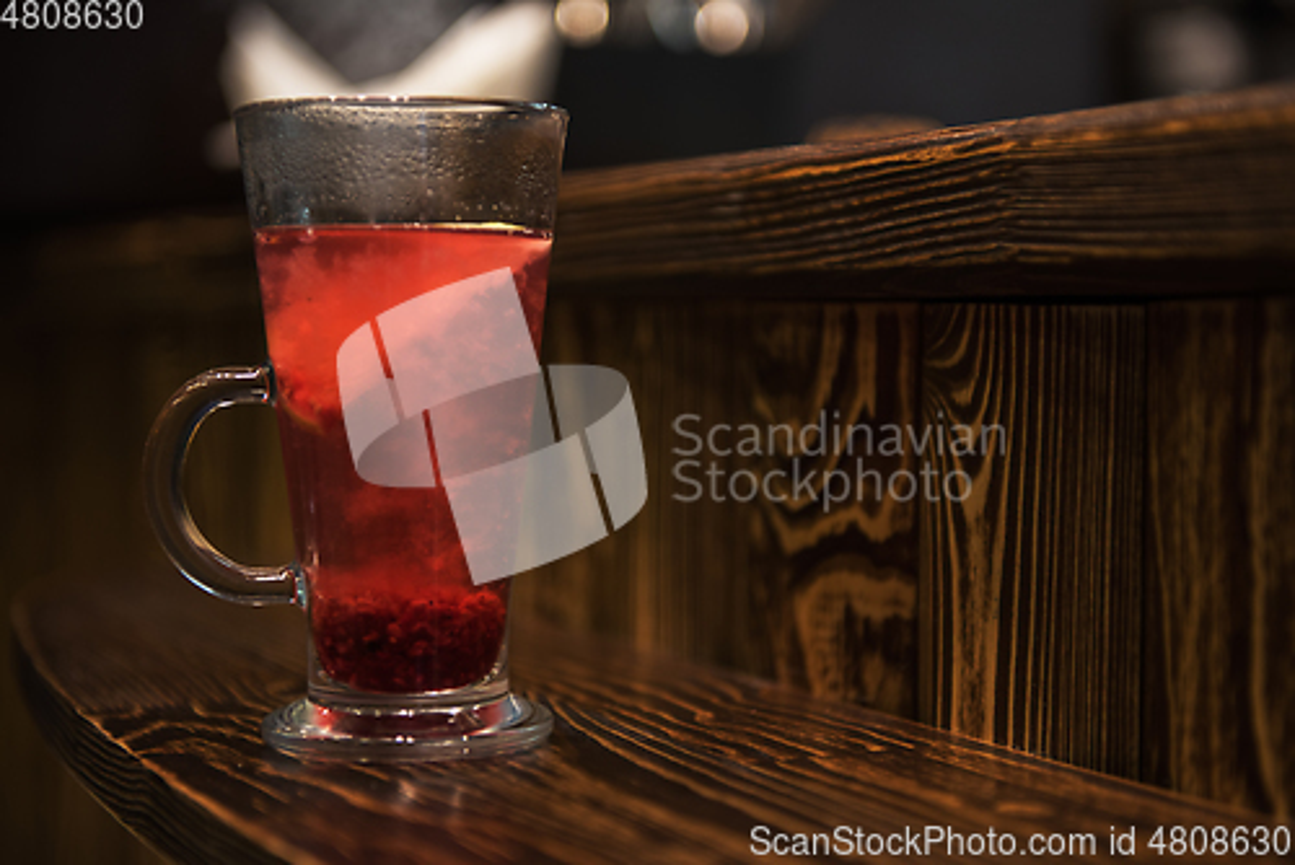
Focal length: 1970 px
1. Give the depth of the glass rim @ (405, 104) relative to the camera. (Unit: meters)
Around 0.437 meters
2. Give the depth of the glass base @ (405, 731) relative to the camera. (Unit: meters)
Around 0.450 meters
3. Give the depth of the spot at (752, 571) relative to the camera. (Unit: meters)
Around 0.528 meters
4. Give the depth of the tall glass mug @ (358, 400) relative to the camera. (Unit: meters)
Around 0.442 meters
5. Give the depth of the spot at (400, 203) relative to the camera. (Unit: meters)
Around 0.438 meters
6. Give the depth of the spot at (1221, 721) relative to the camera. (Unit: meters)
Around 0.411 meters
